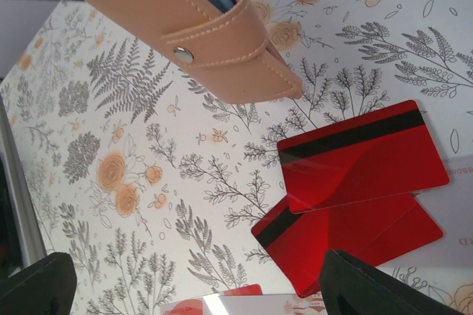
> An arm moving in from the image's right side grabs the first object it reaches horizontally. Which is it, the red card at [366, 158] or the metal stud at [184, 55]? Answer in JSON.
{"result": "the red card"}
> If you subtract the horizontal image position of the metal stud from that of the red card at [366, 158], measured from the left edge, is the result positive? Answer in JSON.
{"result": "yes"}
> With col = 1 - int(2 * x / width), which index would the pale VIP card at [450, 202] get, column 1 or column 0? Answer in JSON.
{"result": "column 0"}
